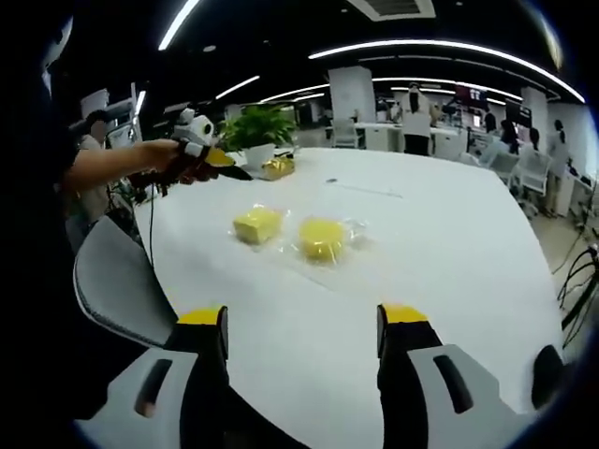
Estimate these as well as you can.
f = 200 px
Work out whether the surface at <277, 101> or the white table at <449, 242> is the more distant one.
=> surface at <277, 101>
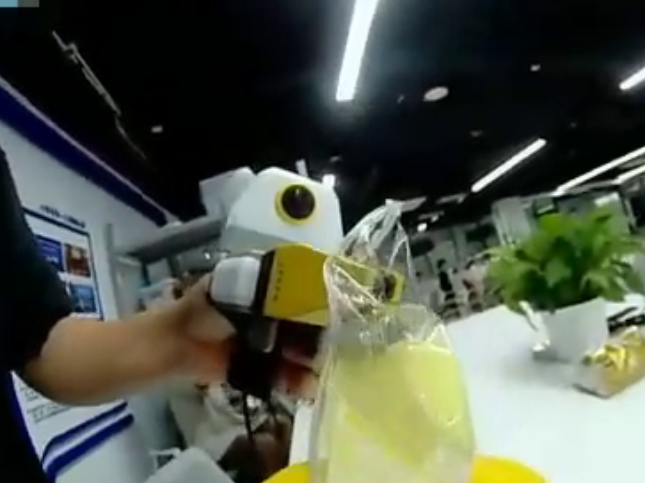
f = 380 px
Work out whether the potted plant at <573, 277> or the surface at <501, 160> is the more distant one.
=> surface at <501, 160>
